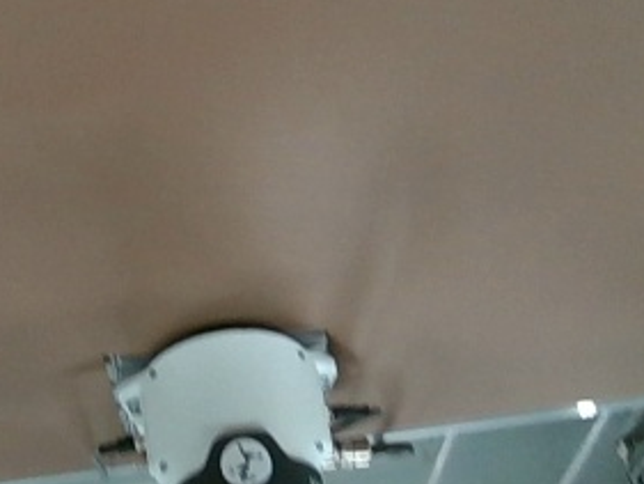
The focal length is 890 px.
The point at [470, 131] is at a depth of 61 cm.
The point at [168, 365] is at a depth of 72 cm.
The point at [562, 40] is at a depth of 56 cm.
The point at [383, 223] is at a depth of 66 cm.
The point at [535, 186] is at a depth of 67 cm.
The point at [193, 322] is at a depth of 71 cm.
